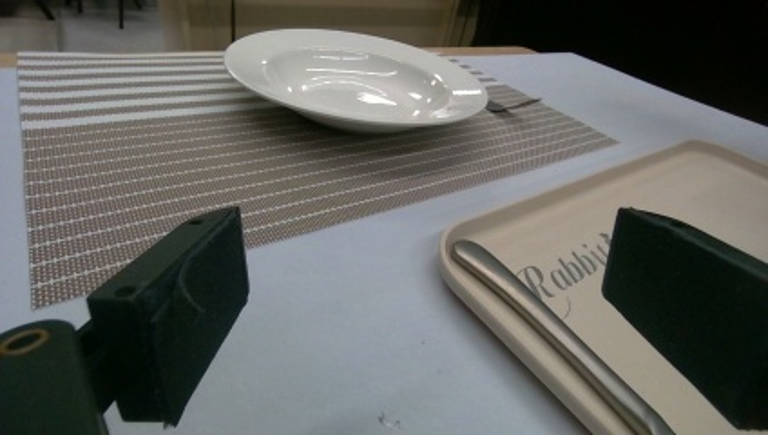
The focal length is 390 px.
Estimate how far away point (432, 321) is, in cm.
17.4
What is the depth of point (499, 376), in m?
0.158
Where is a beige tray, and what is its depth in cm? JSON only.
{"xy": [696, 183], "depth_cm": 33.2}
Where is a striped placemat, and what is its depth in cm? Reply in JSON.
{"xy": [158, 145], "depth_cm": 24.7}
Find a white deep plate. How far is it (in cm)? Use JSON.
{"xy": [361, 82], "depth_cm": 37.5}
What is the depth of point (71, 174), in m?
0.211
